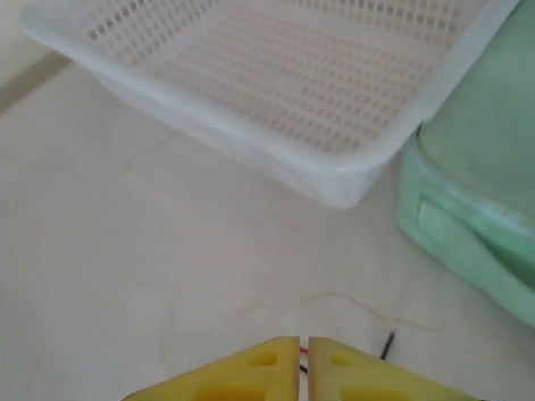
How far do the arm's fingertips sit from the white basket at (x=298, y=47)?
404 mm

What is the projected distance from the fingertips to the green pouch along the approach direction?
143 mm

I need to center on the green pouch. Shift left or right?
right

